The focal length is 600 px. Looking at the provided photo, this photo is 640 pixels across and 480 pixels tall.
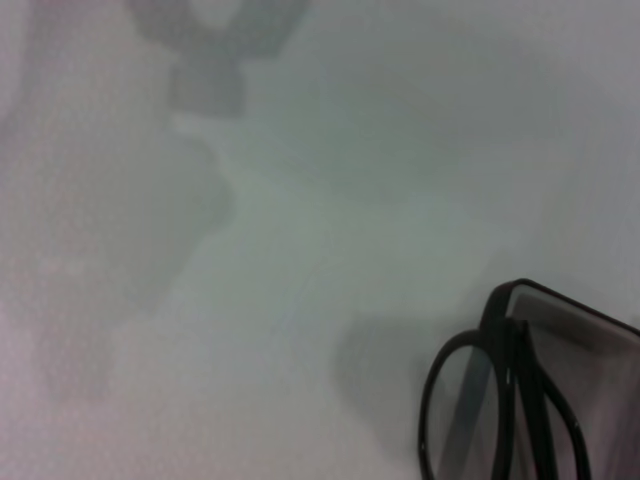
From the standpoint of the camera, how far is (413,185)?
0.851ft

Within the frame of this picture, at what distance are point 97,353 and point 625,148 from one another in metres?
0.257

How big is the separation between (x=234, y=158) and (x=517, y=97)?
138mm

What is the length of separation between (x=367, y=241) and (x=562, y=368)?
3.96 inches

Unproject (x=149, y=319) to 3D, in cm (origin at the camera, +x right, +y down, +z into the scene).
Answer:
(-6.3, 2.7, 21.7)

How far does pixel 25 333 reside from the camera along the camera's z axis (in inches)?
8.04

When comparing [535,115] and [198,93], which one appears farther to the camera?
[535,115]

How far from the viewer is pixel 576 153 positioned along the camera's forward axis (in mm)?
290

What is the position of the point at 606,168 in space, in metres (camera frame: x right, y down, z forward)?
(0.135, -0.036, 0.295)

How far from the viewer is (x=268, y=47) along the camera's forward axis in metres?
0.248

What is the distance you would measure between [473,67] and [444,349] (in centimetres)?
12.9

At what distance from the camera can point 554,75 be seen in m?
0.294

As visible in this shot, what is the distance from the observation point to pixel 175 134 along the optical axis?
0.230 m

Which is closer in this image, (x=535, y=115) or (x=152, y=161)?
(x=152, y=161)

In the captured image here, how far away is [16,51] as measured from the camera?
0.712 feet

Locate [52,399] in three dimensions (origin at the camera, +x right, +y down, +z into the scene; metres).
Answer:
(-0.091, 0.052, 0.204)

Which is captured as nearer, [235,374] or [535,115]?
[235,374]

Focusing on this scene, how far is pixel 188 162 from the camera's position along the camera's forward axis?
0.754ft

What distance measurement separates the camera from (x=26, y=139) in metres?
0.213

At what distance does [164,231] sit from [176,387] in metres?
0.056

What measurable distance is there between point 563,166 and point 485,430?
0.128 meters
